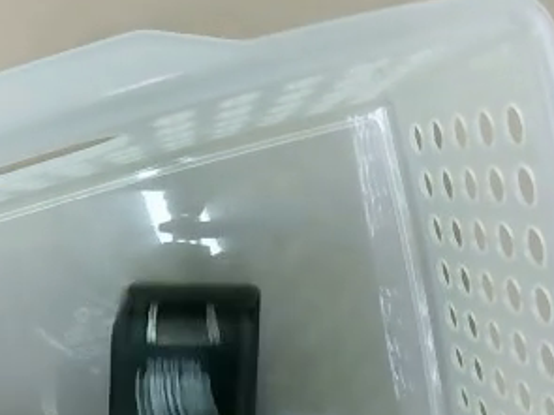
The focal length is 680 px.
- pixel column 254, row 254 vs the black stapler located at column 186, row 404 nearer camera: the black stapler located at column 186, row 404
- sensor-to-pixel column 32, row 412 distance: 6.8 in
- pixel column 175, row 168 ↔ pixel column 385, row 233 distance: 2.2 in
- lens-to-basket floor located at column 338, row 271 distance: 6.9 in
- pixel column 385, row 233 z-depth: 6.9 in
- the basket floor located at column 338, row 271 to the black stapler located at column 186, row 404 dist: 2.6 in
